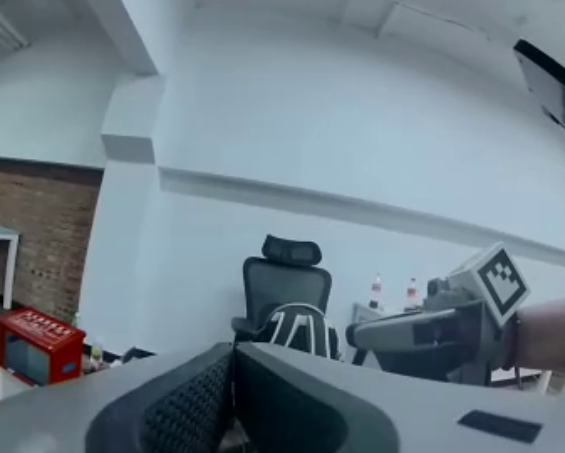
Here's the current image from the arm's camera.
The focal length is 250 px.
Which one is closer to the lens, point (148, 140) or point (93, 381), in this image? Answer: The nearer one is point (93, 381).
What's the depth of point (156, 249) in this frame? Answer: About 1.71 meters.
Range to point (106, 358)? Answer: It's 1.42 meters away.
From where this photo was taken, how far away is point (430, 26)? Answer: 1.84 meters, roughly.
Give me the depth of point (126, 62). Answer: I'd estimate 1.45 meters.
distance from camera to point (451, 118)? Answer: Its depth is about 2.06 meters.
